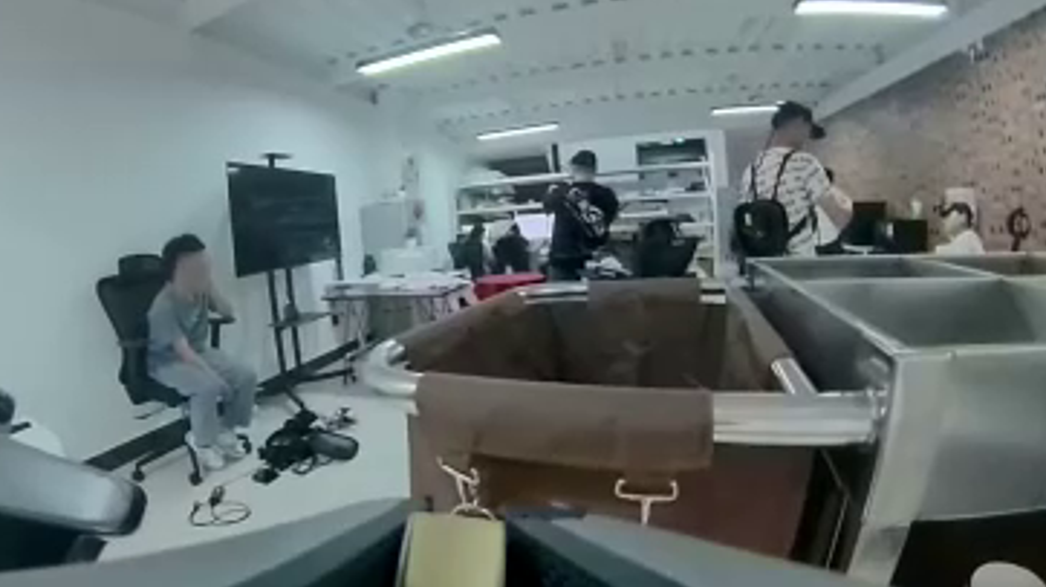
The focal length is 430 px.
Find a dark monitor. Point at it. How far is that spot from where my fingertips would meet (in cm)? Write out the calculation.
Where the fingertips would meet: pixel (434, 487), depth: about 10.7 cm
Dark monitor: pixel (281, 212), depth: about 326.9 cm
Forward = object depth - fingertip depth = 326.9 - 10.7 = 316.2 cm
Right of the fingertips: about -141.0 cm
Down from the fingertips: about -61.2 cm
Straight-line distance = sqrt(forward^2 + right^2 + down^2) = sqrt(316.2^2 + (-141.0)^2 + (-61.2)^2) = 351.6 cm
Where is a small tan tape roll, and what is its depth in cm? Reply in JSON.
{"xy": [449, 582], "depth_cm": 8.0}
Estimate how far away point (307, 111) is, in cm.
372.0
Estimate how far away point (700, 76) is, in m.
4.087
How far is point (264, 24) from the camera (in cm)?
296.2
